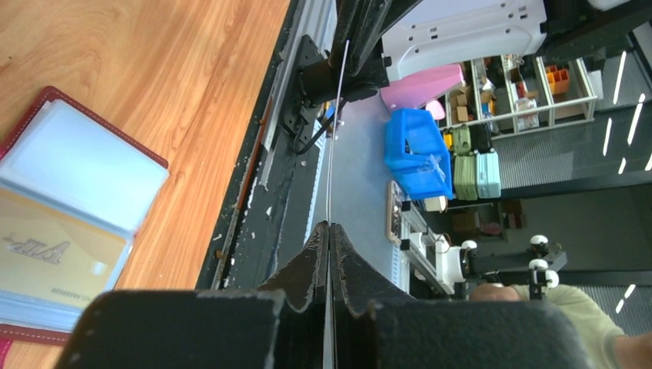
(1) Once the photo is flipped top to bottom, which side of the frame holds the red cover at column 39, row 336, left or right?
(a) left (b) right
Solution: a
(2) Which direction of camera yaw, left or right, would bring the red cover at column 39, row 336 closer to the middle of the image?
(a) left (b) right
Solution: a
